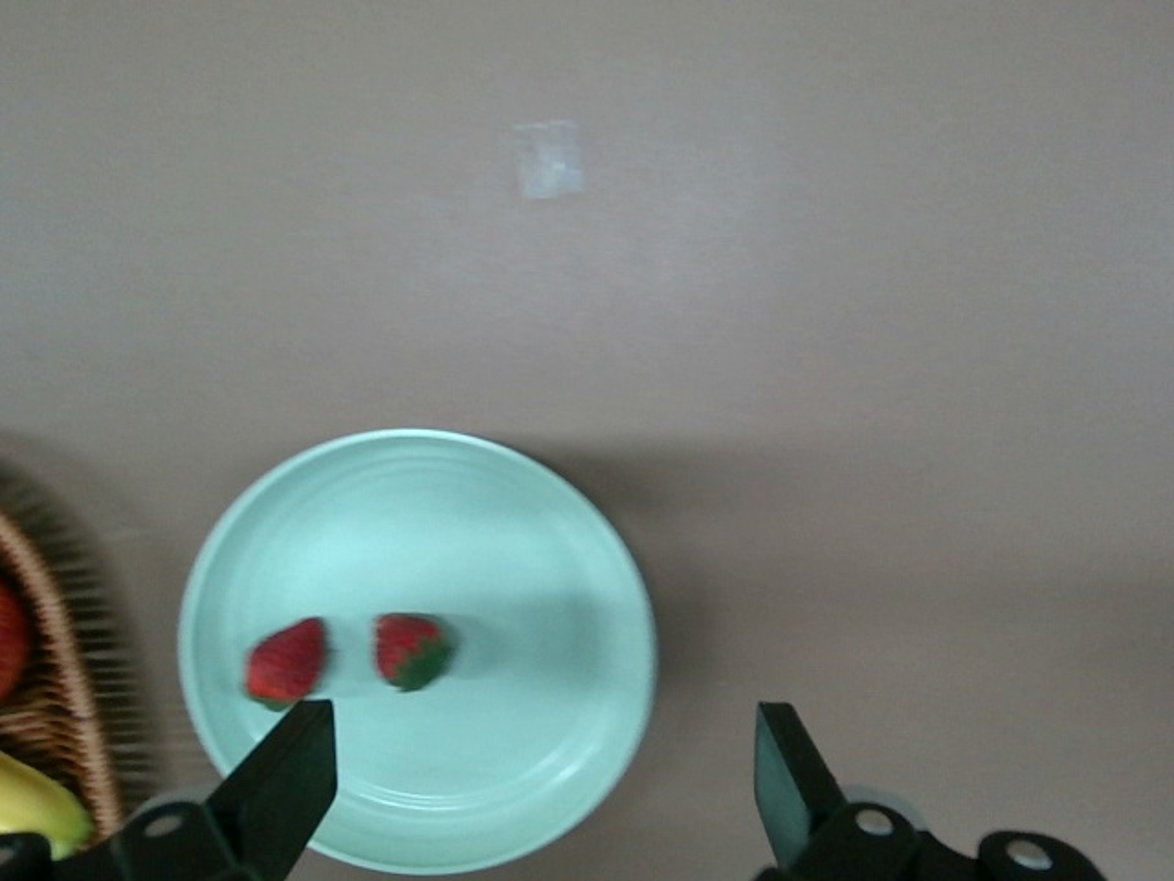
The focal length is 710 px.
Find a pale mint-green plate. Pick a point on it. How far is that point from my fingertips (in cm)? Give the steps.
Where the fingertips would meet: pixel (548, 717), depth ≈ 16.4 cm
Pale mint-green plate: pixel (466, 771), depth ≈ 32.6 cm
Forward = object depth − fingertip depth = 32.6 − 16.4 = 16.2 cm
Right of the fingertips ≈ -4.8 cm
Down from the fingertips ≈ 8.6 cm
Straight-line distance = √(forward² + right² + down²) = √(16.2² + (-4.8)² + 8.6²) = 19.0 cm
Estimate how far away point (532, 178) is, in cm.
29.5
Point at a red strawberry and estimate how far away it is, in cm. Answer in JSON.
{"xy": [287, 661], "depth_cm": 29.3}
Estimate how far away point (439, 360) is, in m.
0.305
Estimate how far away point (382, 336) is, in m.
0.303
